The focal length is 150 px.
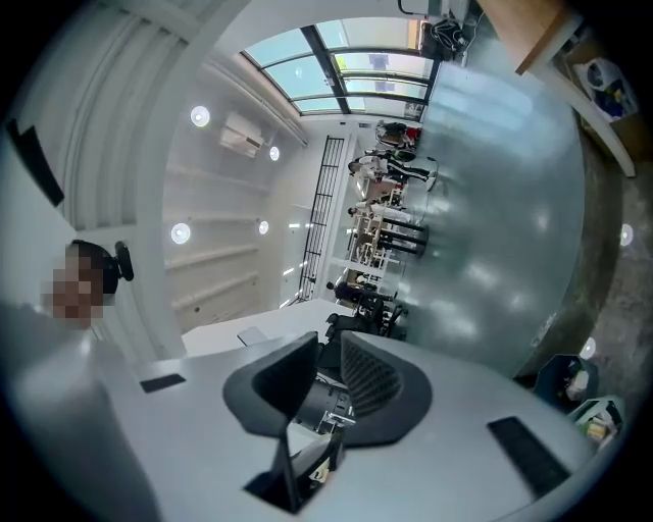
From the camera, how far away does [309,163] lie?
21.359 ft

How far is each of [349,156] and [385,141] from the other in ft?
5.501

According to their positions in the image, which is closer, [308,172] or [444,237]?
[444,237]

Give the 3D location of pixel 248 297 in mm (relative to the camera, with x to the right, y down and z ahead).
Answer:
(-4144, 1928, 7436)

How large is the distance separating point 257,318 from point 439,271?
3848mm

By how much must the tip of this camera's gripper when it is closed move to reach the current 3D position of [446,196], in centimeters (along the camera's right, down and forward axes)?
(164.9, -94.3, 163.2)

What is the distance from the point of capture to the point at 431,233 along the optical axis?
6.950 ft

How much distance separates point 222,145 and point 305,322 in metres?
6.050

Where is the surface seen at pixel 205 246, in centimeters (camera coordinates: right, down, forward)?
(-458.7, -53.3, 490.2)

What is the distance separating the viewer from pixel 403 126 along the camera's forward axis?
12.416 ft

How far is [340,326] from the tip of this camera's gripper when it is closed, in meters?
2.642

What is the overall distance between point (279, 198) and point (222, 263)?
394.4 cm

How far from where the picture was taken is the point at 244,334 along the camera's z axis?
149.3 centimetres

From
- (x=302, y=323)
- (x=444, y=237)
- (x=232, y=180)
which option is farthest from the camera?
(x=232, y=180)

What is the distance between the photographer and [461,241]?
1.161 m

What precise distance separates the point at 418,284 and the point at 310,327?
2.617 meters

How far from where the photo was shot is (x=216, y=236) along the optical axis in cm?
523.9

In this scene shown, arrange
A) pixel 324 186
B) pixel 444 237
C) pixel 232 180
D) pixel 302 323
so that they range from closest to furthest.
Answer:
pixel 444 237 < pixel 302 323 < pixel 232 180 < pixel 324 186

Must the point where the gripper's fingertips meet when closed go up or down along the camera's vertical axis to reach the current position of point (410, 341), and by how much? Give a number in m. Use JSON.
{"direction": "down", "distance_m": 0.946}

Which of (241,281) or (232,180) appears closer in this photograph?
(232,180)

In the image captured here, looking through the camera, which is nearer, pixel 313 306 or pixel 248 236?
pixel 313 306

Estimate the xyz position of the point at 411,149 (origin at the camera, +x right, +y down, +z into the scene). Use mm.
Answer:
(3166, -4199, 4659)

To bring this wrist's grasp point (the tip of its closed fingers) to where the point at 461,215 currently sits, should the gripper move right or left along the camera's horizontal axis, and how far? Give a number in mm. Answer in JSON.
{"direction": "right", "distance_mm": 1346}

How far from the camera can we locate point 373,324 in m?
2.293

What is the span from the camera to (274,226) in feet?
23.908

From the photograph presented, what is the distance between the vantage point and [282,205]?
23.205 ft

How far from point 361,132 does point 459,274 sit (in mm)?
6585
